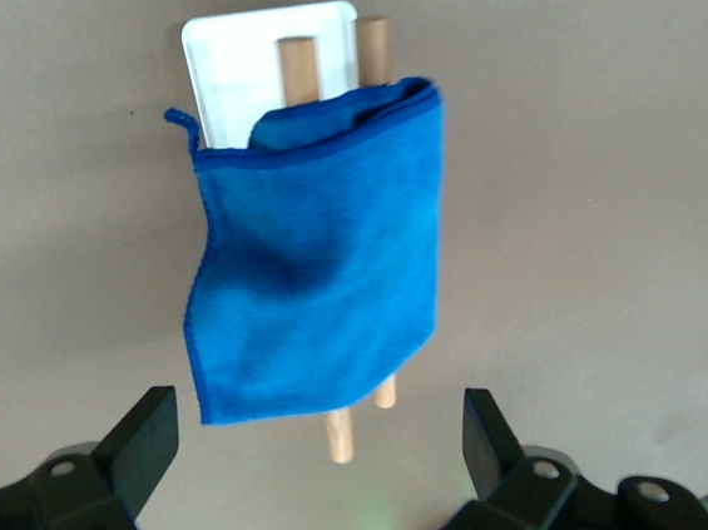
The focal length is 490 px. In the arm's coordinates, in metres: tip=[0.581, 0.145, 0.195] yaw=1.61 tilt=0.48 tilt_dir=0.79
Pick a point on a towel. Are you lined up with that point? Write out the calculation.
Towel: at (312, 301)
Spot straight below the gripper: (283, 327)
Offset right in the image ≈ 0.013 m
Offset up in the image ≈ 0.014 m
Image right, in the arm's axes = (cos(yaw), sin(yaw)) = (cos(1.61), sin(1.61)) = (-0.039, 0.999)
Image up, in the arm's axes = (-sin(yaw), cos(yaw)) = (-0.999, -0.039)
Move = offset right * image right + offset up * image up = 0.013 * (-0.039, 0.999) + 0.014 * (-0.999, -0.039) = (-0.014, 0.012) m
Target = tip + move = (0.581, 0.145) + (-0.014, 0.012) = (0.567, 0.157) m
Length of the move = sqrt((-0.014)^2 + 0.012^2) = 0.018 m
Lined up (within 0.02 m)? 0.018 < 0.02, so yes
